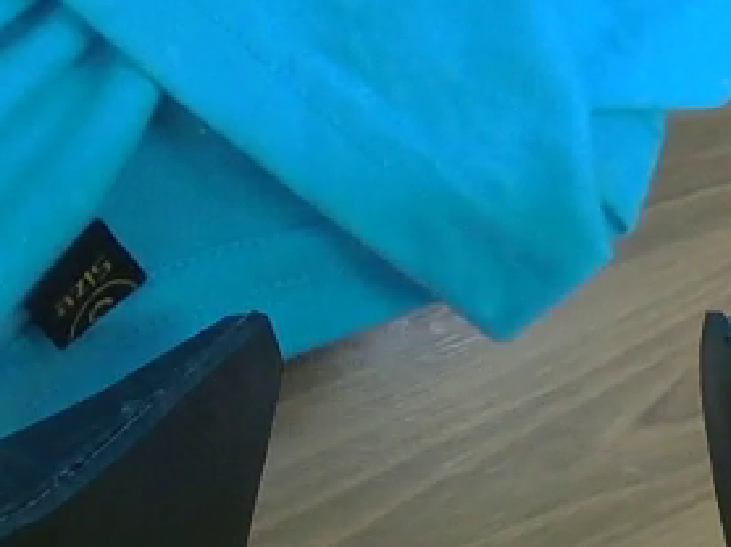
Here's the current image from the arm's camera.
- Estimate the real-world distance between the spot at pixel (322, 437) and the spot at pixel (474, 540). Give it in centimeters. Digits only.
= 4.1
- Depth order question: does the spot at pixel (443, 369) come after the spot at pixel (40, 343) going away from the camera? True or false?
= True.
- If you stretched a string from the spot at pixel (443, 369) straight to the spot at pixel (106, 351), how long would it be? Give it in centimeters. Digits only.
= 6.0
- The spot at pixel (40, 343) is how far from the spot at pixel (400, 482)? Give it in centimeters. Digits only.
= 6.9
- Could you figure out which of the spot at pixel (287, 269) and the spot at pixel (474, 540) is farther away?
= spot at pixel (474, 540)
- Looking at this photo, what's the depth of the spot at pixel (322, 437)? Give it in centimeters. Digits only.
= 18.9
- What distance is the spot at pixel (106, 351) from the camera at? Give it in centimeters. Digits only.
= 17.1
